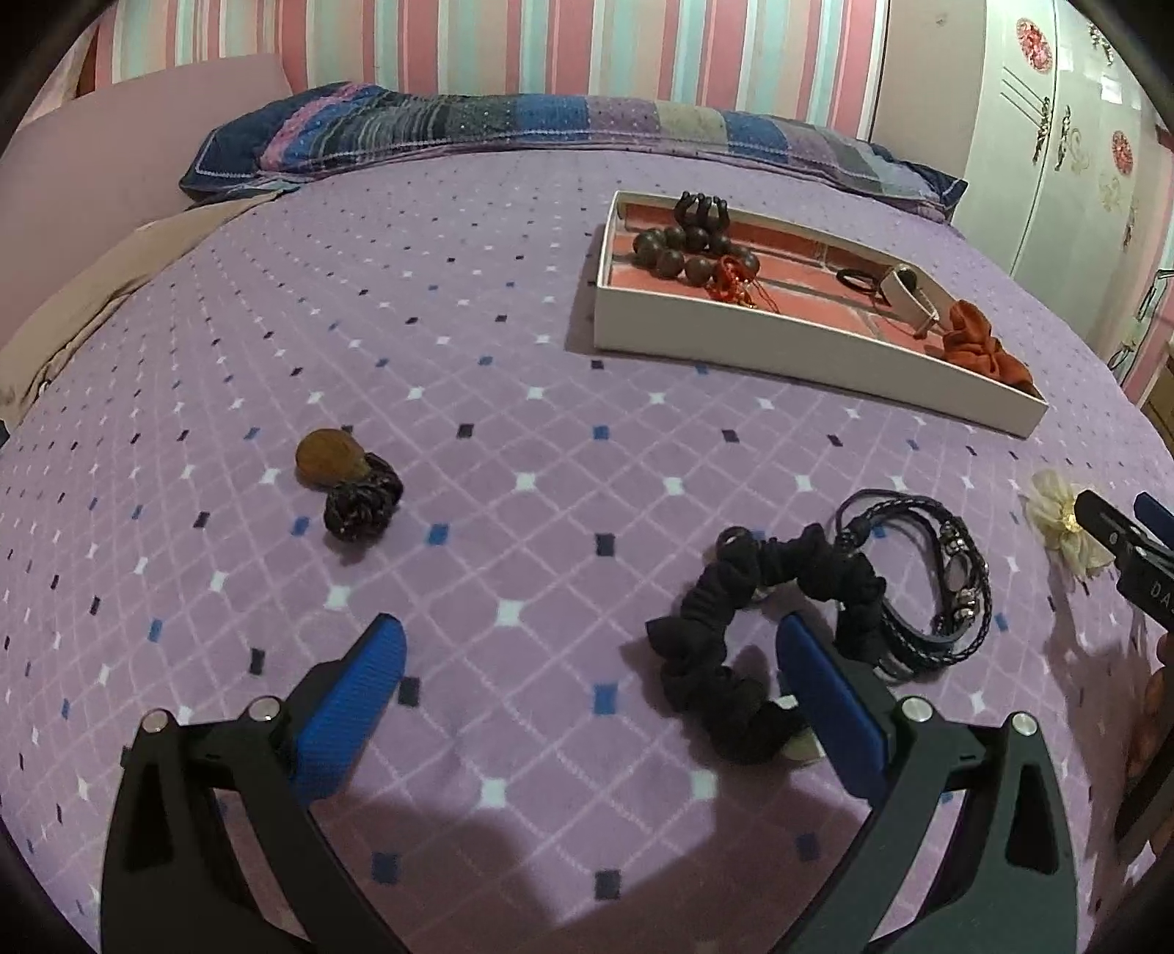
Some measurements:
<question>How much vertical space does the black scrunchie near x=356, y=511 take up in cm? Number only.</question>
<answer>2.5</answer>
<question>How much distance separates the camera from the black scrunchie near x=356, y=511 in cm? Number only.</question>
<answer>12.1</answer>
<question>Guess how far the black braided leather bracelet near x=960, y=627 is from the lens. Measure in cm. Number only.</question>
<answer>11.1</answer>
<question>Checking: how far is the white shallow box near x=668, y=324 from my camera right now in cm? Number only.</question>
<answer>20.7</answer>
